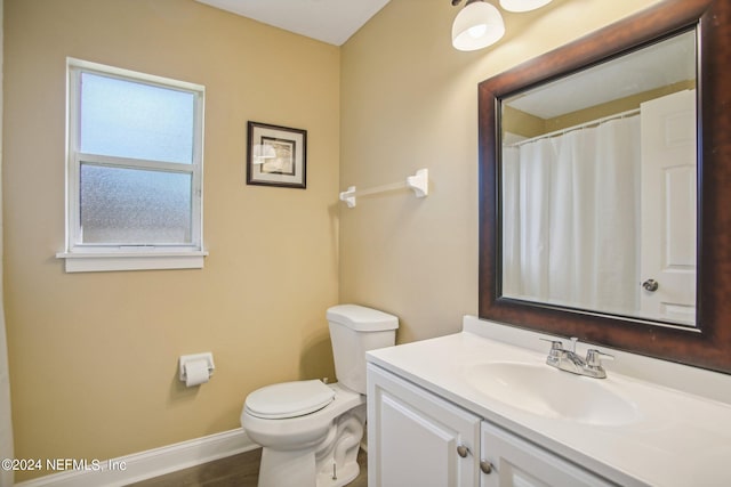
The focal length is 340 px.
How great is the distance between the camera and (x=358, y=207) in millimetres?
2072

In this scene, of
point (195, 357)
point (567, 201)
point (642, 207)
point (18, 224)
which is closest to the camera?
point (642, 207)

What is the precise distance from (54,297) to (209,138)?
1.04 meters

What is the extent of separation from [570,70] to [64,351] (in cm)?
230

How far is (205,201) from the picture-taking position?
1860 mm

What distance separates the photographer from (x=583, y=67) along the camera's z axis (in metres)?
1.02

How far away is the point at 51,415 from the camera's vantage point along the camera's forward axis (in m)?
1.54

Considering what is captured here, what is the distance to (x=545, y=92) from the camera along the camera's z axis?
1135 millimetres

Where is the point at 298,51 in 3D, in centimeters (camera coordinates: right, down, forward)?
(-42, -120, 214)

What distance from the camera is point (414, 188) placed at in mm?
1579

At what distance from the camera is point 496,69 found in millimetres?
1274

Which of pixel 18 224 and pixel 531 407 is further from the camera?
pixel 18 224

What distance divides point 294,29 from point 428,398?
2157 mm

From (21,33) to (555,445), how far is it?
7.81 feet

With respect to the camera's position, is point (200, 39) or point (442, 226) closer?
point (442, 226)

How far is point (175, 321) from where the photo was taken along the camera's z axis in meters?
1.79

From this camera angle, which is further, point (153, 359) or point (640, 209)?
point (153, 359)

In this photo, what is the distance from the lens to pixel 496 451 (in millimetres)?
735

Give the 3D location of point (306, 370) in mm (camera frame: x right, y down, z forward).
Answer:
(-373, 803, 2174)

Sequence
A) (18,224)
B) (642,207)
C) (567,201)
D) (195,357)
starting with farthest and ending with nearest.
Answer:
1. (195,357)
2. (18,224)
3. (567,201)
4. (642,207)

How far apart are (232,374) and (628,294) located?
1865 mm

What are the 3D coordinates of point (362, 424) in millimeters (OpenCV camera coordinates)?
(-15, 949, 1792)

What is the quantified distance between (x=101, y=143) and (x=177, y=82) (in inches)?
19.2
